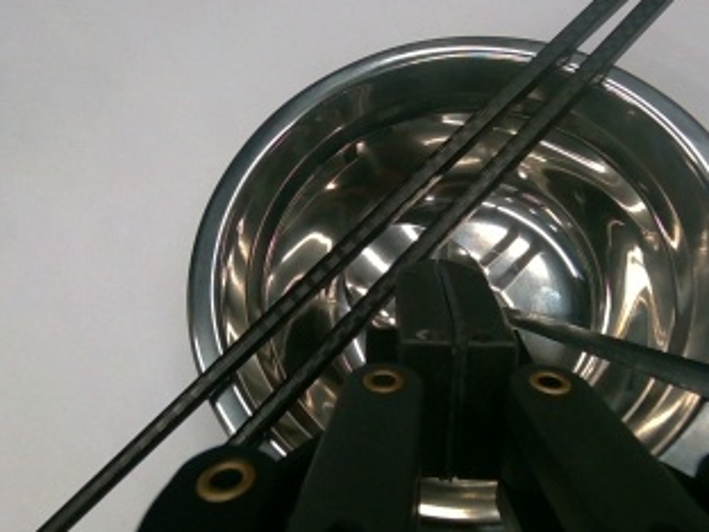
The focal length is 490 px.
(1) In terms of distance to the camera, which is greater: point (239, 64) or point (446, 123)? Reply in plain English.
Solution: Point (239, 64) is the farther one.
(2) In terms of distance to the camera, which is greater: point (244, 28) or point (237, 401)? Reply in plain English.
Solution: Point (244, 28) is the farther one.
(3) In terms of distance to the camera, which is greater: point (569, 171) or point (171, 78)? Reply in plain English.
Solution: Point (171, 78) is the farther one.
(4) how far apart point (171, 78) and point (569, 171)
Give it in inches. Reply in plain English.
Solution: It comes to 7.3 inches.
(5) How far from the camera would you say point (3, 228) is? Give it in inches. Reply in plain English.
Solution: Close to 8.6 inches.
